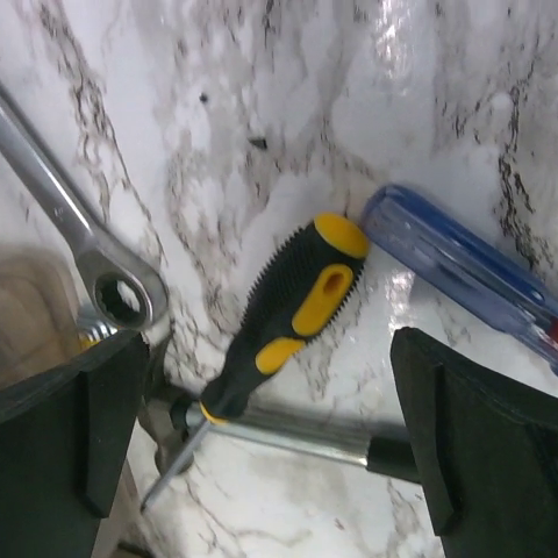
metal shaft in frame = Yes.
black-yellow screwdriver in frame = Yes.
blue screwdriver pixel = (481, 279)
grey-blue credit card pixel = Can't see any grey-blue credit card.
